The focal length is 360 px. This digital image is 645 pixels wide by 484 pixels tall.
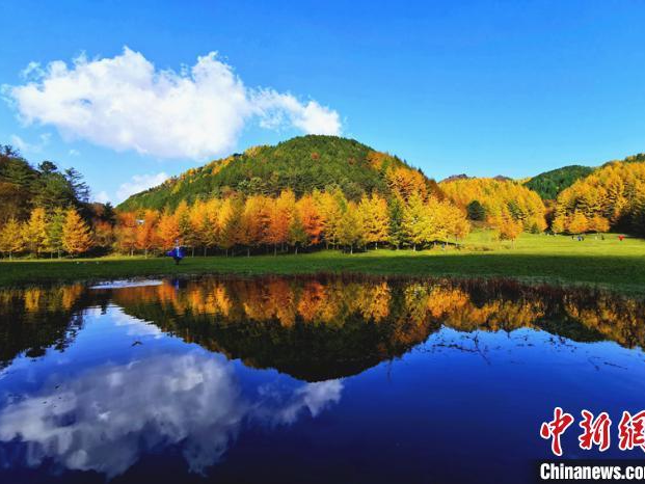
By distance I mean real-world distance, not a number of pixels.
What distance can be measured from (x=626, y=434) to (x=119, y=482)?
7930 millimetres

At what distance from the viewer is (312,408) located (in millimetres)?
6974

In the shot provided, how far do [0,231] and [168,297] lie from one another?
253ft

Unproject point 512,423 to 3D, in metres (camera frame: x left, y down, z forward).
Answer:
(-3.31, 3.17, 6.41)

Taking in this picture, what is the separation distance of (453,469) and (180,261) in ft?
191

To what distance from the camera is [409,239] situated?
80.5 metres

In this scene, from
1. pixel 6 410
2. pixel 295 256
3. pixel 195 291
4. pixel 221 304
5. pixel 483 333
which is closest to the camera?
pixel 6 410

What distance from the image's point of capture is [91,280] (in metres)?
29.7

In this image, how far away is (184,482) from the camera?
4759 mm

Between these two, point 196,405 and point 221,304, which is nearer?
point 196,405

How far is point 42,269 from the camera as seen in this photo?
4033cm

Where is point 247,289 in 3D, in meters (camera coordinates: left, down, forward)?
(5.10, 3.24, 24.31)

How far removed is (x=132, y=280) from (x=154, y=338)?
20345 millimetres

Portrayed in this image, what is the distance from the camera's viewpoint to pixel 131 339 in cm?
1213

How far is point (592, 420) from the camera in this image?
6.69 m

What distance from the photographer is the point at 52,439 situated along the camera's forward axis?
19.2 ft

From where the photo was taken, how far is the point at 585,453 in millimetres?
5737

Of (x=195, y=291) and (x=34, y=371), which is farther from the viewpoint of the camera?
(x=195, y=291)

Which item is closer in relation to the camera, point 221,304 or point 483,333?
point 483,333

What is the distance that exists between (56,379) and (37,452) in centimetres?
351

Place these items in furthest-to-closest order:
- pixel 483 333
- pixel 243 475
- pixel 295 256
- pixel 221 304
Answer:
pixel 295 256
pixel 221 304
pixel 483 333
pixel 243 475

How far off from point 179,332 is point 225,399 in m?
6.46

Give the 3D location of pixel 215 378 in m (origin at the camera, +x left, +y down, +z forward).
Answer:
(2.56, 3.27, 8.52)
